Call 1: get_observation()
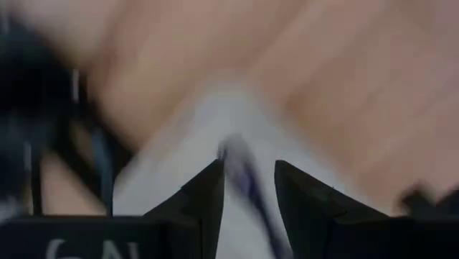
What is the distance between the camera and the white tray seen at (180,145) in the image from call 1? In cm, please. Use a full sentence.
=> The z-distance from the camera to the white tray seen at (180,145) in the image from call 1 is 24.4 centimeters.
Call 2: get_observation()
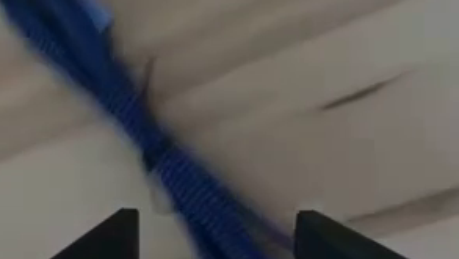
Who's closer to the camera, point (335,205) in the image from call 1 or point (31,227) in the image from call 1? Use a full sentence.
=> Between point (335,205) in the image from call 1 and point (31,227) in the image from call 1, the one more in the foreground is point (31,227) in the image from call 1.
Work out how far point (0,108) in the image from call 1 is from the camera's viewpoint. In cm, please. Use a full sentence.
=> In camera coordinates, point (0,108) in the image from call 1 has a depth of 21.7 centimeters.
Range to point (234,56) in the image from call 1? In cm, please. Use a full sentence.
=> Looking through the camera, point (234,56) in the image from call 1 is about 22.1 centimeters away.
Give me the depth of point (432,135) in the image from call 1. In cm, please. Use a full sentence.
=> Point (432,135) in the image from call 1 lies at roughly 20.3 centimeters from the camera.
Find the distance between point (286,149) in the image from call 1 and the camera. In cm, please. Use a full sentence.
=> Measured from the camera, point (286,149) in the image from call 1 is 22.6 centimeters away.
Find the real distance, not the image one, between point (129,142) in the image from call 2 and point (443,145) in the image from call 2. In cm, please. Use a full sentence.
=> The direct distance between point (129,142) in the image from call 2 and point (443,145) in the image from call 2 works out to 10.1 centimeters.
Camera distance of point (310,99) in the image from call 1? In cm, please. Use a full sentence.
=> Looking through the camera, point (310,99) in the image from call 1 is about 21.5 centimeters away.
